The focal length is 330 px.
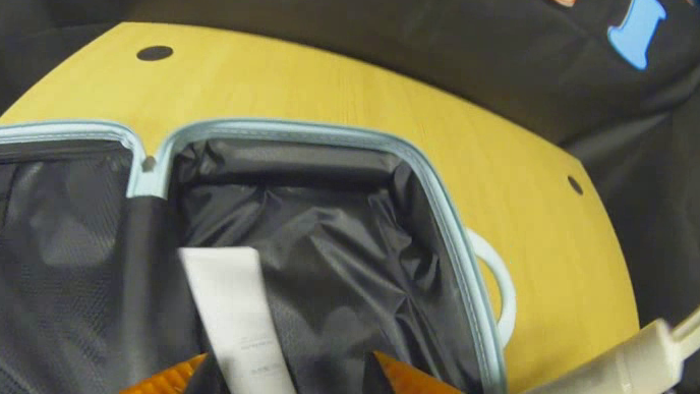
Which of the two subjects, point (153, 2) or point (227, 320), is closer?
point (227, 320)

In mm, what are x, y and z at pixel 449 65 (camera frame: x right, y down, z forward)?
(191, -278, 546)

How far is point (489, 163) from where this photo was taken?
503 mm

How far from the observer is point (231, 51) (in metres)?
0.454

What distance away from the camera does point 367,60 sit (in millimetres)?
551

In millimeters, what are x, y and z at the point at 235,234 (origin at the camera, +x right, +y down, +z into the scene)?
(-91, 34, 248)

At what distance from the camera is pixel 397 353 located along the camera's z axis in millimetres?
233

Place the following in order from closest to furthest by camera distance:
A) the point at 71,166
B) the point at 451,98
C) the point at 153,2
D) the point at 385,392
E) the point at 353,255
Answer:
1. the point at 385,392
2. the point at 71,166
3. the point at 353,255
4. the point at 153,2
5. the point at 451,98

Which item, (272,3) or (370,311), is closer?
(370,311)

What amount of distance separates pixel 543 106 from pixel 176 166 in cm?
71.3

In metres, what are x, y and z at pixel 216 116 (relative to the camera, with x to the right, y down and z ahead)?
(-0.152, -0.111, 0.348)

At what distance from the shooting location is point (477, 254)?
30.4 centimetres

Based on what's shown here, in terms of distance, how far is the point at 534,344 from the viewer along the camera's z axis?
0.984 feet

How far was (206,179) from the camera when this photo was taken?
0.815 feet

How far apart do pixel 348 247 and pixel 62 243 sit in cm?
23.3

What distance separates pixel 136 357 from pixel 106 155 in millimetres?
178

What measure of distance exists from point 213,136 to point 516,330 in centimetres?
37.2

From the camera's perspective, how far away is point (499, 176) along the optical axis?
49.0 cm

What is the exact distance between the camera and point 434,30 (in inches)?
18.86

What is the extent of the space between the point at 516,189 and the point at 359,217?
0.324 meters

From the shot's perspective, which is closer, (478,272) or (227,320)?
(227,320)

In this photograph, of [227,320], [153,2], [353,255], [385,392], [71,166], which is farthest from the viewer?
[153,2]

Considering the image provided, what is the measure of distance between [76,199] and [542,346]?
1.622 feet
